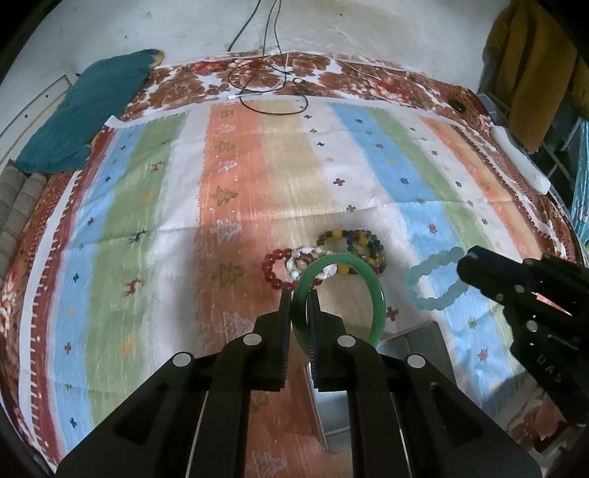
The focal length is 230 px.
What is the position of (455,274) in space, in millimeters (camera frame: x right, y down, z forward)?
(250, 51, 296)

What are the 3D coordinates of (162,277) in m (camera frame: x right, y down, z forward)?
(-0.173, 0.044, 0.249)

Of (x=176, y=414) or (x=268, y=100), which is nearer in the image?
(x=176, y=414)

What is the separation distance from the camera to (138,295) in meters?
0.23

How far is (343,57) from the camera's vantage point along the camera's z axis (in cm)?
68.4

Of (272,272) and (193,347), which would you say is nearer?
(193,347)

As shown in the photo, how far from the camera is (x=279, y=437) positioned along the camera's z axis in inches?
6.58

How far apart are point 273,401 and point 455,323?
0.861ft

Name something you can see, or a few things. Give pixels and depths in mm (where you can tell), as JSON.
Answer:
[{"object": "green jade bangle", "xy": [368, 279]}, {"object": "red bead bracelet", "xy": [268, 271]}, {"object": "pearl-like bracelet", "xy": [306, 257]}, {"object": "multicoloured bead bracelet", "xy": [363, 241]}, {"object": "teal cloth", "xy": [92, 110]}, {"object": "striped cloth", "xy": [258, 177], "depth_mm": 360}]

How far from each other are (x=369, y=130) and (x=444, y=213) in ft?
0.90

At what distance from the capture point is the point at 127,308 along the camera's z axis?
0.22 meters

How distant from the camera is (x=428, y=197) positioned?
382mm

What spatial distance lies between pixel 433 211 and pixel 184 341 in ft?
1.43

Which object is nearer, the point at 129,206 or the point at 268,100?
the point at 129,206

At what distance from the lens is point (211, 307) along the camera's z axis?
0.777ft

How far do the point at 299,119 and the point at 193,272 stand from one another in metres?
0.41

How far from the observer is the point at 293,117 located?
477 mm

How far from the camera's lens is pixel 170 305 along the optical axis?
0.23m
